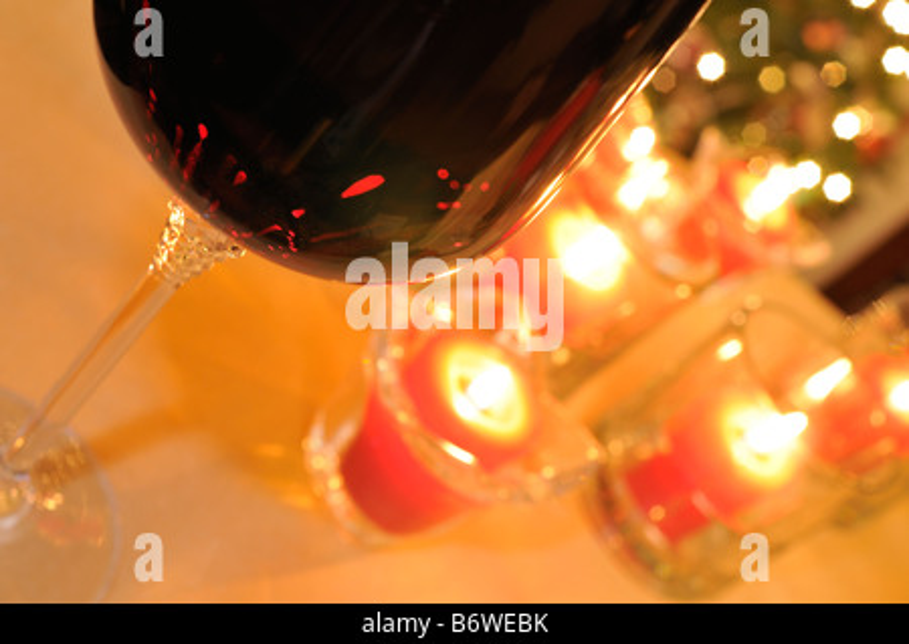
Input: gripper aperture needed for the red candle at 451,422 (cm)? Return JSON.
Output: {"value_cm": 4.0}
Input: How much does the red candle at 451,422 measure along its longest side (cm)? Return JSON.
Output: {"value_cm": 6.0}
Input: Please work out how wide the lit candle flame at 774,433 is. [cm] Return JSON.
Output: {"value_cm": 1.2}
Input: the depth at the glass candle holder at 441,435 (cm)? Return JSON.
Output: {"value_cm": 42.3}
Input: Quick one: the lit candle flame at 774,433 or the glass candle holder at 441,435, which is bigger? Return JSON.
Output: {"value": "glass candle holder"}
